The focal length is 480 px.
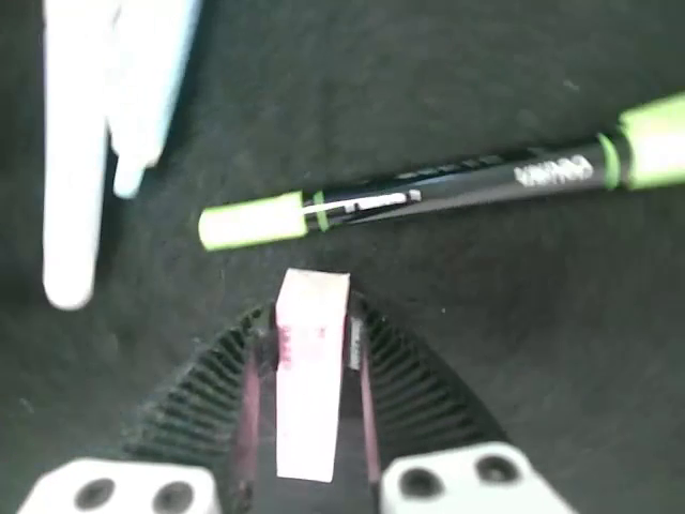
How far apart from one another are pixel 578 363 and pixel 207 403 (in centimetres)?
10.6

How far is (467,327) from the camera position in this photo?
0.14 metres

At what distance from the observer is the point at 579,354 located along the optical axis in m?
0.14

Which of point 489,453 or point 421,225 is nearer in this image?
point 489,453

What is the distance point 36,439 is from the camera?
15.9cm

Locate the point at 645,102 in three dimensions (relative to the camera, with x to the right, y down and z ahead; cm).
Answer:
(6.9, -3.6, 11.3)

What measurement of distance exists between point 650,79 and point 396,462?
10.2 cm

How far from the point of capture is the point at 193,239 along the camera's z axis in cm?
13.0

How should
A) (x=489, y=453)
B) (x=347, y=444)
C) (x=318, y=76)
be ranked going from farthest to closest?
(x=347, y=444)
(x=318, y=76)
(x=489, y=453)

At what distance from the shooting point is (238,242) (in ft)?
0.41

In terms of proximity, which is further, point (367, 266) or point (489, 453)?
point (367, 266)

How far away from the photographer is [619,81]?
0.11 metres

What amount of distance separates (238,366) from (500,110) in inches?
3.32

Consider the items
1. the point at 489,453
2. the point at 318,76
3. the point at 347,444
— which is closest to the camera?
the point at 489,453

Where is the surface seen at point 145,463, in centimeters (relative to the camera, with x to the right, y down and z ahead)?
(-3.5, 3.4, 8.1)

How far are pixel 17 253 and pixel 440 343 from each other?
0.12m

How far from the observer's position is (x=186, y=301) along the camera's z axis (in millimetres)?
137

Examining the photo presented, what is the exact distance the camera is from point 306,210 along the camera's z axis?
11.7 cm

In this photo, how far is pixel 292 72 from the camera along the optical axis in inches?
4.44

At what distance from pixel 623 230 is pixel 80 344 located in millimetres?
155

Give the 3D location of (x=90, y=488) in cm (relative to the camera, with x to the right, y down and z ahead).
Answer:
(-4.1, 3.6, 7.6)

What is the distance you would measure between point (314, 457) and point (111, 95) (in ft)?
0.36

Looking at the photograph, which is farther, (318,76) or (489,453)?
(318,76)
